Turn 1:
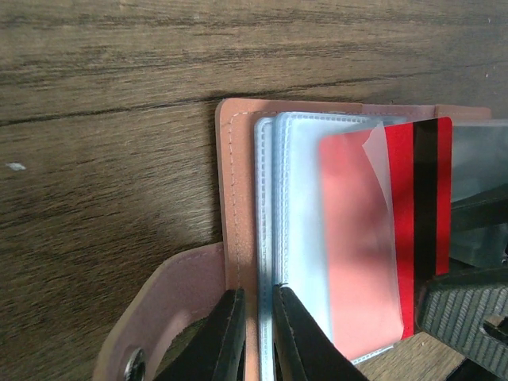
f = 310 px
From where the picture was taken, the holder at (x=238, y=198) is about 0.089 metres away.
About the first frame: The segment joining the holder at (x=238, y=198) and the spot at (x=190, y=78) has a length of 0.036 metres.
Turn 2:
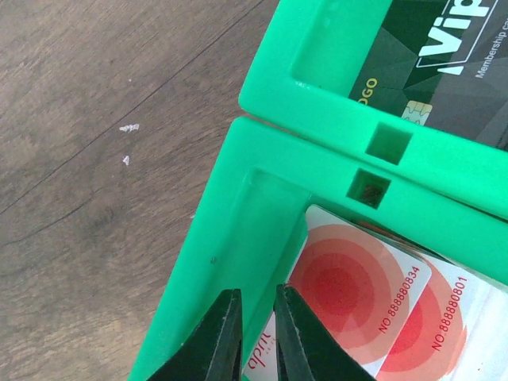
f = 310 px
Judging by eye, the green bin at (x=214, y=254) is 0.075 metres from the camera.
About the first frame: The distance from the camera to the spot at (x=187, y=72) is 0.083 metres.
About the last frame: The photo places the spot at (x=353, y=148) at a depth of 0.064 metres.
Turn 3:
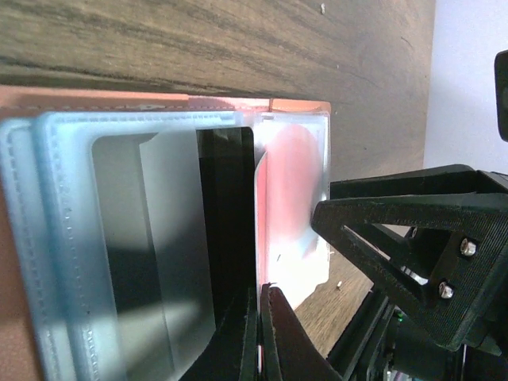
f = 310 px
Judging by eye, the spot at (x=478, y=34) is 0.509 metres from the camera.
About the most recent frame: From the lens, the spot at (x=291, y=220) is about 0.144 metres away.
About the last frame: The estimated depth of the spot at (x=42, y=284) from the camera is 0.063 metres.
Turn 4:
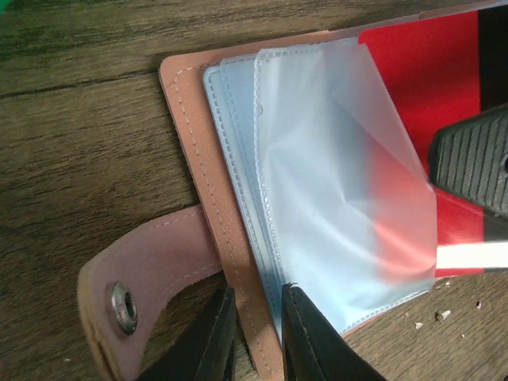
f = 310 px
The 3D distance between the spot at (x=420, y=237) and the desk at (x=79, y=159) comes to 0.113 metres.
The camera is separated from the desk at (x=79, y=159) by 0.080 metres.
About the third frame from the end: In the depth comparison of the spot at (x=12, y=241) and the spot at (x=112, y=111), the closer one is the spot at (x=112, y=111).
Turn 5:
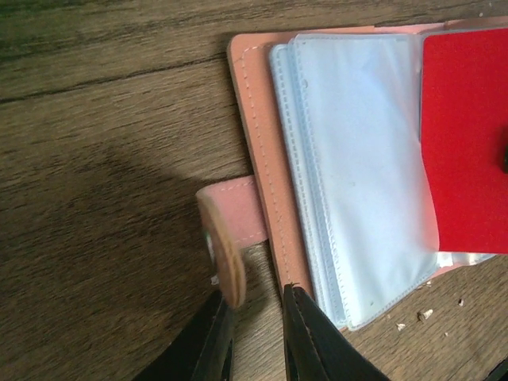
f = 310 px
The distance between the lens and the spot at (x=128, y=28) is 0.084 metres.
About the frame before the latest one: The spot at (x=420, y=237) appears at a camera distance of 0.112 metres.
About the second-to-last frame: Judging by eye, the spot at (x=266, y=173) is 0.095 metres from the camera.
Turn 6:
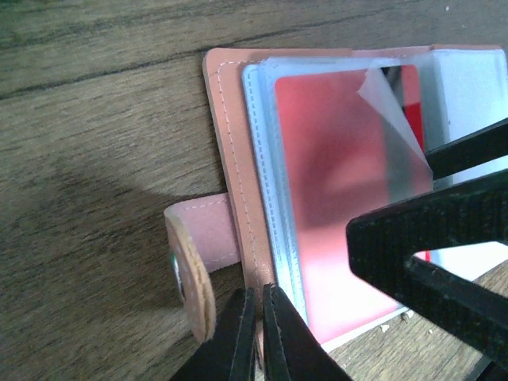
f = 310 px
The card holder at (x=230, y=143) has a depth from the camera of 0.089 metres.
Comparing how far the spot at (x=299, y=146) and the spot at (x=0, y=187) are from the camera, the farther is the spot at (x=299, y=146).
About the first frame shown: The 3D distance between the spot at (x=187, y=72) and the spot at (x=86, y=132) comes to 0.030 metres.
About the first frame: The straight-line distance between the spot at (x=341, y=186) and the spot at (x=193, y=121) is 0.049 metres.
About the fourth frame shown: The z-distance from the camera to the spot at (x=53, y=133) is 0.078 metres.
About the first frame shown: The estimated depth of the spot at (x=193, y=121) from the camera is 0.086 metres.
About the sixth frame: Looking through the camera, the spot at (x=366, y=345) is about 0.122 metres away.
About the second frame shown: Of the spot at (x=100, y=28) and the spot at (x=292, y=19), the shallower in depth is the spot at (x=292, y=19).
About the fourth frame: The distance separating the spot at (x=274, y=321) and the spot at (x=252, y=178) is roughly 0.048 metres.
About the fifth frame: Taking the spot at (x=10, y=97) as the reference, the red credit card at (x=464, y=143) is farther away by 0.047 metres.
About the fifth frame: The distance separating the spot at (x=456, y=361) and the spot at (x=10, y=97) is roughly 0.199 metres.
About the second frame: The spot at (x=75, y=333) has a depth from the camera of 0.198 metres.
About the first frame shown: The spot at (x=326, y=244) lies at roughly 0.100 metres from the camera.
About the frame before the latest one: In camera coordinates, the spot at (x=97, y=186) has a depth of 0.082 metres.
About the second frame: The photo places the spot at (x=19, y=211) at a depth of 0.220 metres.
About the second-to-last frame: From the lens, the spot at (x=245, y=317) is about 0.101 metres away.
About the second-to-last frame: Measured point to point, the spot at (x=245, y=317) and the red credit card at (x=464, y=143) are 0.106 metres apart.
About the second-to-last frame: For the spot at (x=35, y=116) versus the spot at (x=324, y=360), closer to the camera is the spot at (x=324, y=360).
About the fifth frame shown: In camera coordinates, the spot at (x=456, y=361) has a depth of 0.146 metres.
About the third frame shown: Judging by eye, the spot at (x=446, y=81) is 0.544 metres from the camera.
